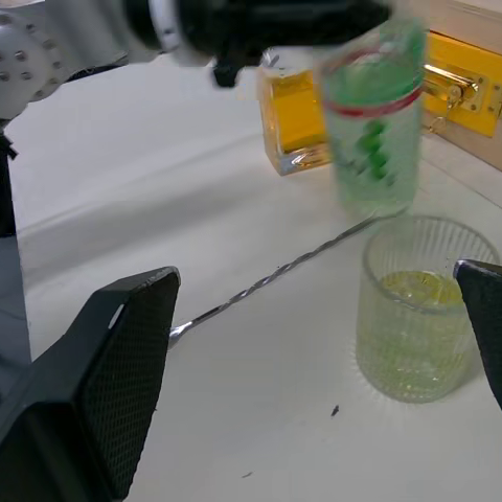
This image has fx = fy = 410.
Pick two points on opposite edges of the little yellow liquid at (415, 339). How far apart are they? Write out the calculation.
Actual span ≈ 7.8 cm
Endpoints: (415, 271), (415, 402)
Apparent span = 402 − 271 = 131 px
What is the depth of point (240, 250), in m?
0.349
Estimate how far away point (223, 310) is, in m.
0.307
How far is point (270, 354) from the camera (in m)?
0.279
